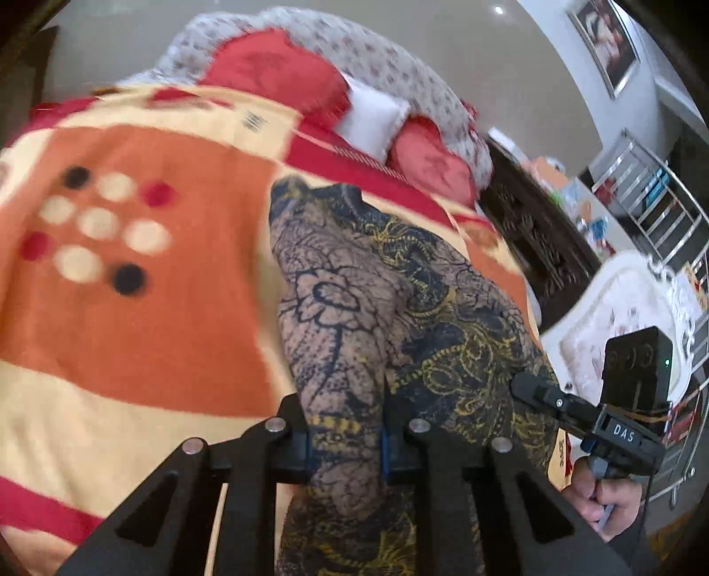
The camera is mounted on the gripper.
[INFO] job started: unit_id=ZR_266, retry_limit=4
From the camera, how far is point (152, 318) in cm?
=> Estimated at 16.1 cm.
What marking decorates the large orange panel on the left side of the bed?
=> It has a cluster of cream, red and black dots.
Estimate the camera's range to the dark carved cabinet at (531, 231). [cm]
=> The depth is 101.3 cm.
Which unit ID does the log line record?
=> ZR_266
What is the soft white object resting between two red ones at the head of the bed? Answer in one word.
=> Pillow
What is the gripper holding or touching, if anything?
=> It is holding a piece of dark fabric with floral and paisley designs.
how far away is point (150, 110) from the camera in this shot
[cm]
=> It's 22.3 cm away.
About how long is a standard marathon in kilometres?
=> About 42 kilometres
For the log: distance between point (152, 318) and the dark carved cabinet at (531, 231) in cm?
=> About 136.6 cm.
